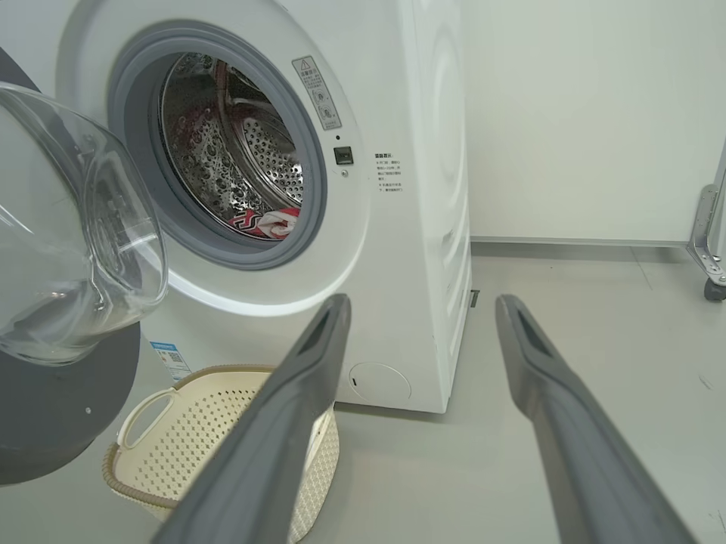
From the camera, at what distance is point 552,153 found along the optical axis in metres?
0.867

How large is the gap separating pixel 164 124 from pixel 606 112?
0.869 m

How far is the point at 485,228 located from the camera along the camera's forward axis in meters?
1.022

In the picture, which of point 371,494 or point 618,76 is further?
point 618,76

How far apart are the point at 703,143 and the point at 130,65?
3.507 feet

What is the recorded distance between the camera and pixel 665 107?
737 millimetres

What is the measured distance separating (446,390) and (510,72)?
70.4 cm

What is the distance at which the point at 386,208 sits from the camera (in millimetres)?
452

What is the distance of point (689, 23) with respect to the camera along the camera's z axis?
65.6 cm

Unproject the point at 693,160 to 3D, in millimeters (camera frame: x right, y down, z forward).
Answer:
(748, -259, 763)

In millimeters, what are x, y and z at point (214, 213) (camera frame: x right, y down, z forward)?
(-243, -96, 650)

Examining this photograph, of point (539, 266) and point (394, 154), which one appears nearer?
point (394, 154)

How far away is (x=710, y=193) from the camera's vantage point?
2.560 ft

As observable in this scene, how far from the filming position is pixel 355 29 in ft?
1.217

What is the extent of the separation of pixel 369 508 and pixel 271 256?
1.299ft

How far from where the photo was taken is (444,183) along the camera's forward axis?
1.815 feet

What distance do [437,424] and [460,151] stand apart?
0.515m

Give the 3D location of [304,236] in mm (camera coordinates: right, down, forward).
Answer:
(-81, -50, 535)

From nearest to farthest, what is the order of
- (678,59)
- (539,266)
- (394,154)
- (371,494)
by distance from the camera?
(394,154) < (371,494) < (678,59) < (539,266)

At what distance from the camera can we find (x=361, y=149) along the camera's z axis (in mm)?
444

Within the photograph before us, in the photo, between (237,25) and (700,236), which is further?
(700,236)

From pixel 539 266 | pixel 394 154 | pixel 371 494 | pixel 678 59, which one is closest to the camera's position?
pixel 394 154

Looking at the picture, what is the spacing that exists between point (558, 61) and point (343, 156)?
2.051 ft
